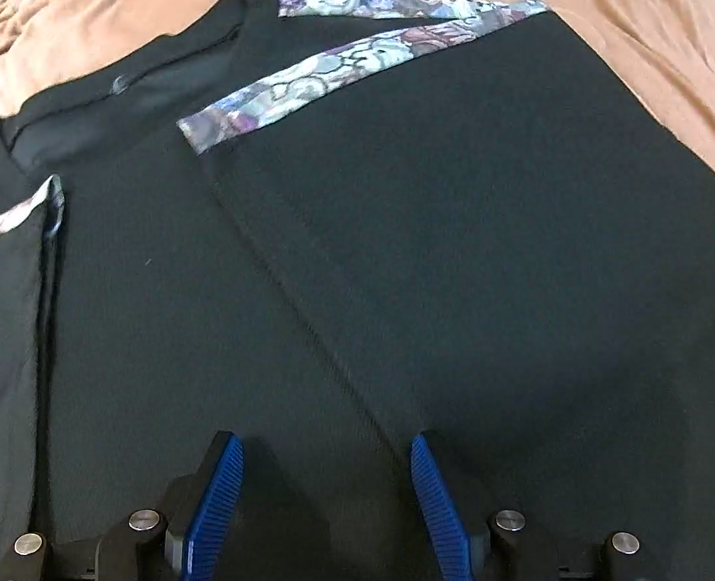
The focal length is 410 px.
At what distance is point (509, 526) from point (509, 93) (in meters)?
0.18

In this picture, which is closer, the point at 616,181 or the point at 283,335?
the point at 283,335

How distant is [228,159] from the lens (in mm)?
152

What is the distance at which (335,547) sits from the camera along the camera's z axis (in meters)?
0.10

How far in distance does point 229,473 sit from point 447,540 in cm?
5.6

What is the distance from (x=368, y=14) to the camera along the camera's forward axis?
19.8cm

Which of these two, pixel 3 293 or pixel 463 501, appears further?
pixel 3 293

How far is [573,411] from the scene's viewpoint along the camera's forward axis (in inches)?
4.70

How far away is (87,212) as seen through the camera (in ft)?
0.48

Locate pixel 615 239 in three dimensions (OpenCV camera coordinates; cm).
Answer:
(10.5, -2.3, 14.2)

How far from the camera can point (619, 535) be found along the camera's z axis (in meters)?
0.06

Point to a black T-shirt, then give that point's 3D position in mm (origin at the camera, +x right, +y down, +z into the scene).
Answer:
(386, 243), at (10, -16, 139)

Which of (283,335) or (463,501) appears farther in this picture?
(283,335)

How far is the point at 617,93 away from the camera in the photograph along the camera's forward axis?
173 millimetres

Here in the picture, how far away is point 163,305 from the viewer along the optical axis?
129mm

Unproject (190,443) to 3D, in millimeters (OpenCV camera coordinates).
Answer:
(-52, 47, 114)

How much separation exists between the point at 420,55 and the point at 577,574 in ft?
0.68

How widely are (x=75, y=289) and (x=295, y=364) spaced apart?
0.306 feet
